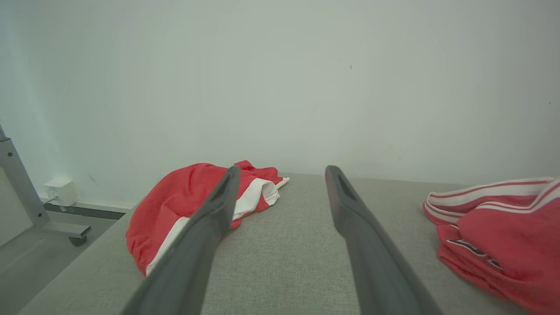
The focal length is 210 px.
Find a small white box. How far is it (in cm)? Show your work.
Location: (59, 187)
Edges: (48, 197), (74, 187)
Apparent span = √((74 - 48)² + (197 - 187)²) = 28 px
True span ≈ 9.5 cm
Distance from the camera = focal length · true span / apparent span = 210 · 9.5 / 28 = 71.2 cm
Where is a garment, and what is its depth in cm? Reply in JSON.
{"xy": [496, 219], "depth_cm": 23.9}
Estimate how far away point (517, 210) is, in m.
0.237
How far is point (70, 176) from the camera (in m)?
0.750
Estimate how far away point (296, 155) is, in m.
0.653
